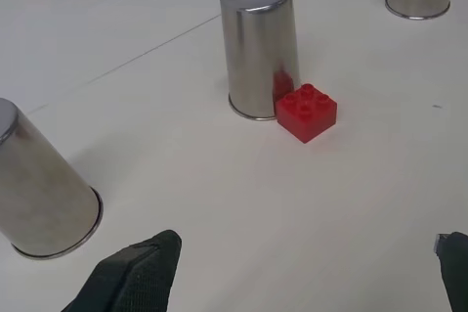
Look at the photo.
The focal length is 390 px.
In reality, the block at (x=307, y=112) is 3.8 centimeters wide.
